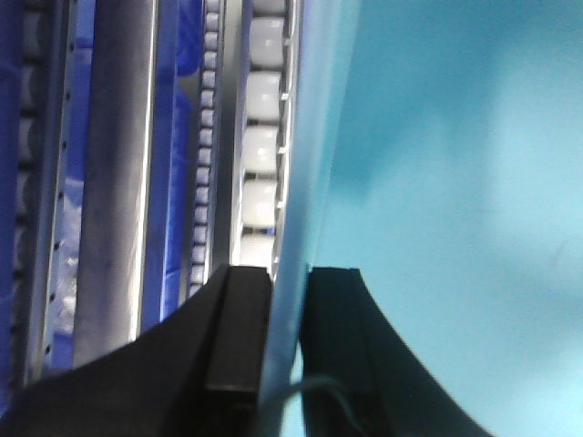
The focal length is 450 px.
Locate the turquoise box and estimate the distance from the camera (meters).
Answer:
(455, 183), 0.207 meters

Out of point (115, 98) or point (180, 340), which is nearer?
point (180, 340)

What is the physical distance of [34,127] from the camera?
12.09 inches

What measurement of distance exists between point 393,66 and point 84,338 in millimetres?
226

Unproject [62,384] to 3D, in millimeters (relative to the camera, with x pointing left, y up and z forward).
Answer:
(31, -26, 64)

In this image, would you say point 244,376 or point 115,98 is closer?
point 244,376

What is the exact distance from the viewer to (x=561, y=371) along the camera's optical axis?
207 mm

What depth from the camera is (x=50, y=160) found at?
1.042ft

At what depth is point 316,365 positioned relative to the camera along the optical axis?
8.0 cm

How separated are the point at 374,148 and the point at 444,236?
5.3 centimetres

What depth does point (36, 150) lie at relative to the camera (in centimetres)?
31.0

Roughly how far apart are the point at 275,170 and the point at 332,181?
0.198 feet

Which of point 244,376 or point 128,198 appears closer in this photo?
point 244,376

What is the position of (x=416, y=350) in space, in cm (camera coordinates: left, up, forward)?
(-6.8, -7.7, 22.8)

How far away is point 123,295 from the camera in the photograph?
10.26 inches

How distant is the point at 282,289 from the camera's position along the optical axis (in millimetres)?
94

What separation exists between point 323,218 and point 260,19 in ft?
0.47

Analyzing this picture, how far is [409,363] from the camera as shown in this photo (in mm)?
80
